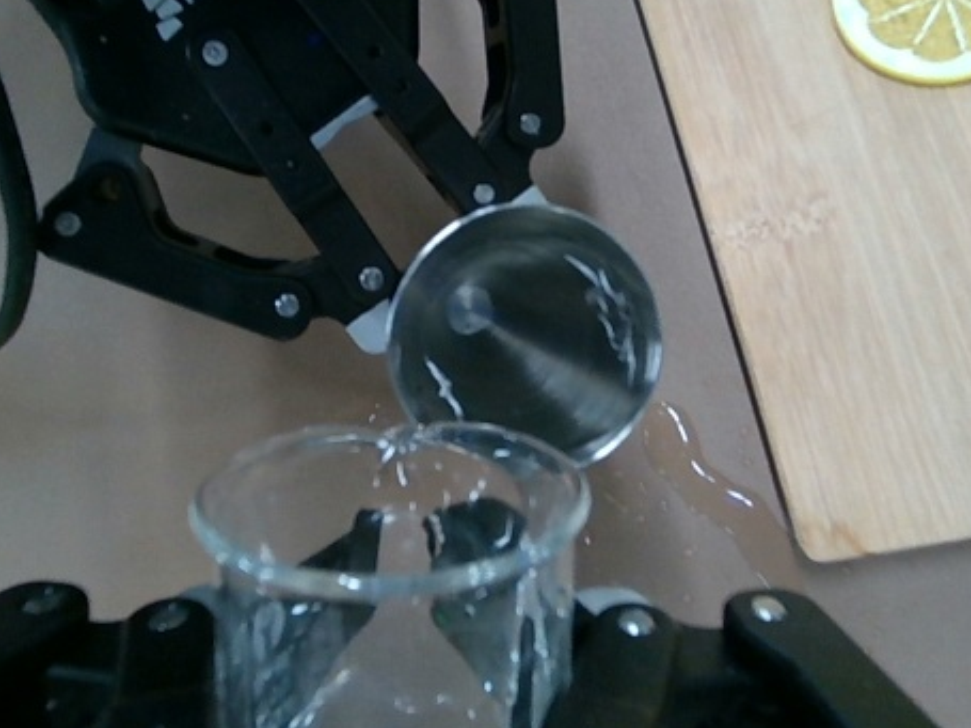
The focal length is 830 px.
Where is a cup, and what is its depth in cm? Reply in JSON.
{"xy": [395, 605], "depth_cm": 10.0}
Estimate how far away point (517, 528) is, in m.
0.135
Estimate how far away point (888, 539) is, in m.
0.214
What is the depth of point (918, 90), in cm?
23.5
